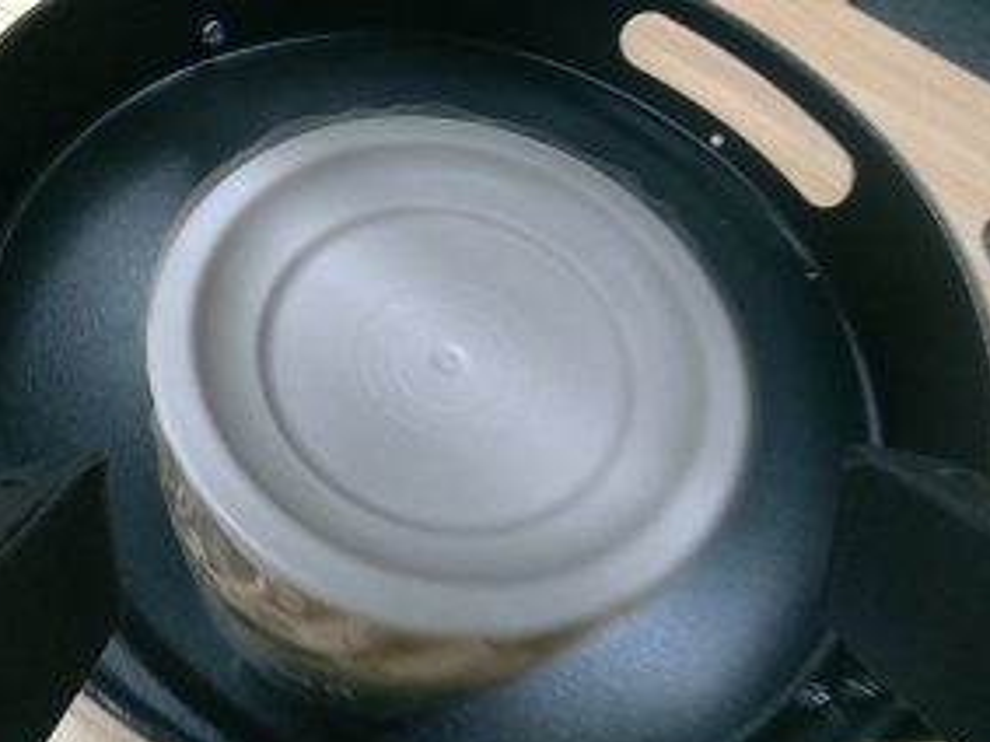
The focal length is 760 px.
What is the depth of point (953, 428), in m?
0.19
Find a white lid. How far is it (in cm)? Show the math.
Position in the image: (446, 358)
Endpoints: (152, 376), (746, 376)
Size in the image = 746 - 152 = 594 px
Physical size: about 7.8 cm
Depth = focal length * physical size / size in the image = 760 * 7.8 / 594 = 10.0 cm
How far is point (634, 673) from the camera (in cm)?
17.2
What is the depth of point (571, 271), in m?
0.11
